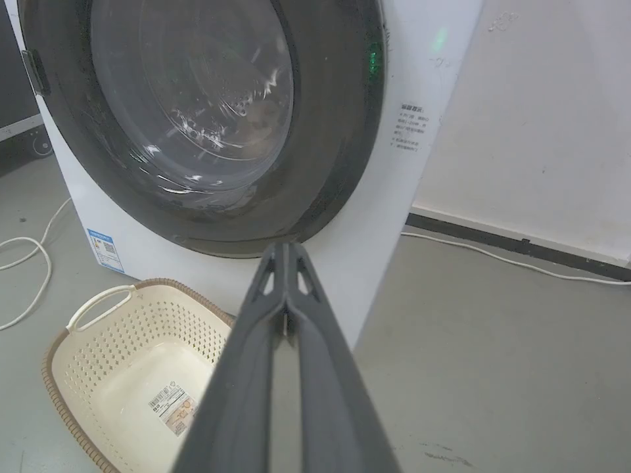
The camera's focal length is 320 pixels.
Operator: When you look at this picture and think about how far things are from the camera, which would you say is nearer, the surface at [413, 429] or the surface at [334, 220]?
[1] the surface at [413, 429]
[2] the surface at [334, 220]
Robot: [2]
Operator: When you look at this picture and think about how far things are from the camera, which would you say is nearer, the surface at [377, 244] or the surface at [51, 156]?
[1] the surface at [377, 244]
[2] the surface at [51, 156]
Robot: [1]
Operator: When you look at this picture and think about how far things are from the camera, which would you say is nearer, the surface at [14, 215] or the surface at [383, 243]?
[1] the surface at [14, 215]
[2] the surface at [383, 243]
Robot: [2]
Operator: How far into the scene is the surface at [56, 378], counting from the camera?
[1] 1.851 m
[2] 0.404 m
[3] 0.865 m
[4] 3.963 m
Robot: [2]
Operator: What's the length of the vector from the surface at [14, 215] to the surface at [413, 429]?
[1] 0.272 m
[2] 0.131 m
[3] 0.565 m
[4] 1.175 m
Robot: [4]
